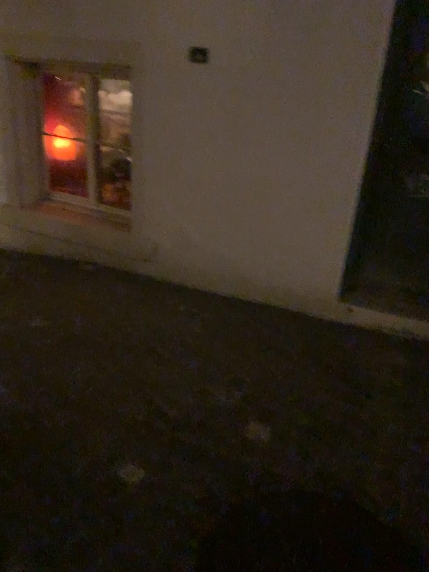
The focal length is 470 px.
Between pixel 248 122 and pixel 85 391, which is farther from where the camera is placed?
pixel 248 122

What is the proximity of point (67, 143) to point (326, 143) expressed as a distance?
219 cm

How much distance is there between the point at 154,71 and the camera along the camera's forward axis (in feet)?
9.01

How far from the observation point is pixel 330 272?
270cm

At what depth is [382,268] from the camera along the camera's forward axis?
280 cm

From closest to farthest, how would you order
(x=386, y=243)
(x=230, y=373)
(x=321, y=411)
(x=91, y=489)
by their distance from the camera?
1. (x=91, y=489)
2. (x=321, y=411)
3. (x=230, y=373)
4. (x=386, y=243)

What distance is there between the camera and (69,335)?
2.52 meters

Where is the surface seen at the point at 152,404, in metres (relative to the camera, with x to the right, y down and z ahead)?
(-0.27, 0.54, 2.04)

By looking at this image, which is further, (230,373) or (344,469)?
(230,373)

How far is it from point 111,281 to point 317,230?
138cm

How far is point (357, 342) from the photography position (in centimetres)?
253

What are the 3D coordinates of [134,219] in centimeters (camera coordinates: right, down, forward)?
(-53, -41, 317)

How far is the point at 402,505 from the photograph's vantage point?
1626 millimetres

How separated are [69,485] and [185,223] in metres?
1.79

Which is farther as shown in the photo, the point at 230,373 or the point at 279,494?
the point at 230,373

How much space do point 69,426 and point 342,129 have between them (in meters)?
1.90

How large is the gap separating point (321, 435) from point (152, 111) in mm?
2060

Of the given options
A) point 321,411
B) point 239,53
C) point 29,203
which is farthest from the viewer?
point 29,203

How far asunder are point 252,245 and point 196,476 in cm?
150

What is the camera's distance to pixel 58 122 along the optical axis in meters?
3.88

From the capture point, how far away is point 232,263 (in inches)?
116

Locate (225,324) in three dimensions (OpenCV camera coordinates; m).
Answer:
(0.07, 0.25, 2.67)

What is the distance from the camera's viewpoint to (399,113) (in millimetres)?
2475
